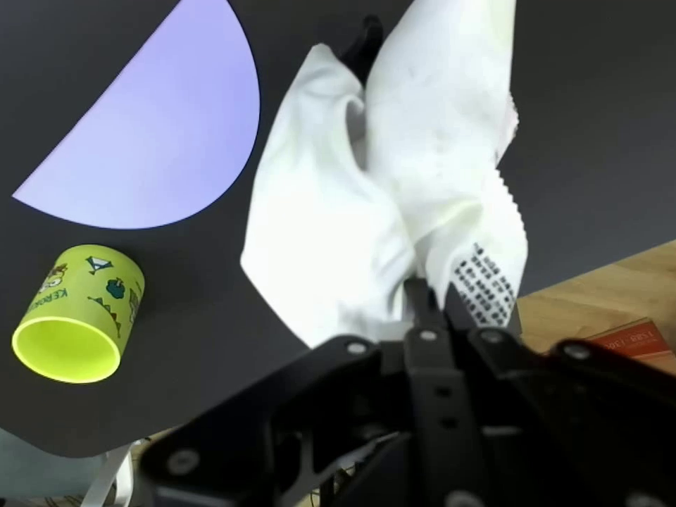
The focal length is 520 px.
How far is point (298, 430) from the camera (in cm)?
10.1
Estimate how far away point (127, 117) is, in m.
0.409
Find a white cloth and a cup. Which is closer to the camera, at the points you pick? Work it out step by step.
White cloth: pixel (384, 206), depth ≈ 16.3 cm
Cup: pixel (71, 335), depth ≈ 48.1 cm
Comparison: 16.3 < 48.1
Answer: white cloth
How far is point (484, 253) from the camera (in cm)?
16.5
